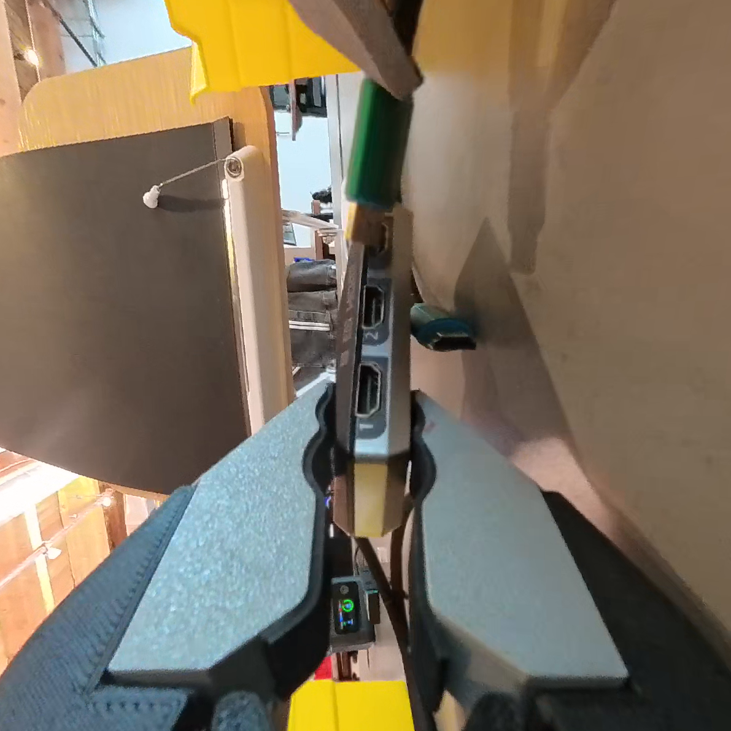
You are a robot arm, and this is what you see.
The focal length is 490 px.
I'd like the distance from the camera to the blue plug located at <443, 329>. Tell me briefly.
From the lens, the blue plug located at <443, 329> is about 162 millimetres away.
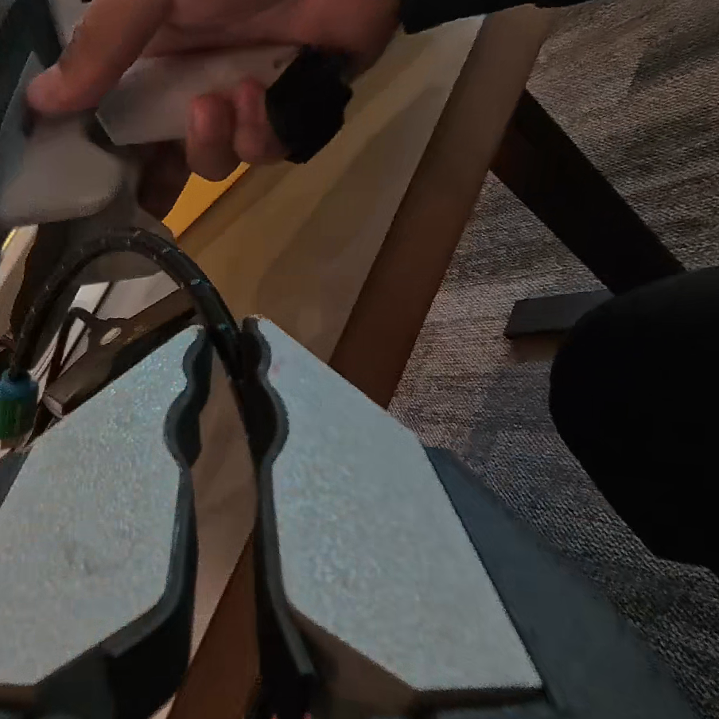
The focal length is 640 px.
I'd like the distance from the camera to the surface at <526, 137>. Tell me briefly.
From the lens, the surface at <526, 137> is about 844 millimetres away.
